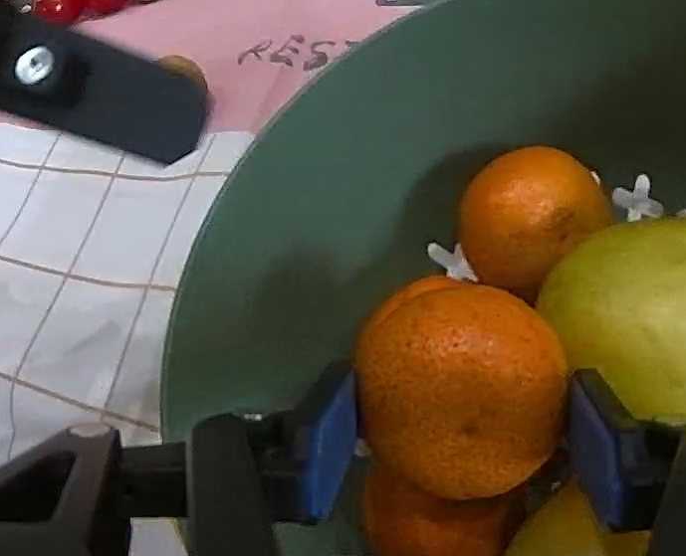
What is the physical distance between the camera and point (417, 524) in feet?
0.574

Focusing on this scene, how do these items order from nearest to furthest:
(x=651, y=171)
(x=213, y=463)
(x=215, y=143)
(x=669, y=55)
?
(x=213, y=463) → (x=669, y=55) → (x=651, y=171) → (x=215, y=143)

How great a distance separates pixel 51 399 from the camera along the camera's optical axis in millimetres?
267

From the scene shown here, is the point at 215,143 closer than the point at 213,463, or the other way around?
the point at 213,463

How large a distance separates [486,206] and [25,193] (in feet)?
0.743

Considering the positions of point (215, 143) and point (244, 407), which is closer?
point (244, 407)

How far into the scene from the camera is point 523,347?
0.137 metres

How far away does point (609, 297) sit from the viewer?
165 millimetres

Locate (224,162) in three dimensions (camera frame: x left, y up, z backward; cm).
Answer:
(4.7, 4.4, -29.1)

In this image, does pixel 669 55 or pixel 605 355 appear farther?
pixel 669 55

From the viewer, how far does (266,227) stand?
0.201 m

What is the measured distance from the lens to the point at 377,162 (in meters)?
0.217

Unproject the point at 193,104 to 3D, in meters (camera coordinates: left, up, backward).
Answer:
(0.031, 0.034, -0.146)

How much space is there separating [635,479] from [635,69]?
0.139 m

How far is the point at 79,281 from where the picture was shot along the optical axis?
0.290m

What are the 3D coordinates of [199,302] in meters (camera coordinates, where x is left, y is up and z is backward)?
(0.036, -0.006, -0.184)

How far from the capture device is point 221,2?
360 mm

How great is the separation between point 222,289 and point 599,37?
12.3cm

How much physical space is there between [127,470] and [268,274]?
11.0 centimetres

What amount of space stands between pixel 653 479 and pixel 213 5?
13.16 inches

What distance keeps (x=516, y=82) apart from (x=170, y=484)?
0.157 m

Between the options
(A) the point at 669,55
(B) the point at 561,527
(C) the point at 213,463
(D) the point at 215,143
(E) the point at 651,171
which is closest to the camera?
(C) the point at 213,463

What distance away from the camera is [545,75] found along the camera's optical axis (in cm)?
20.5
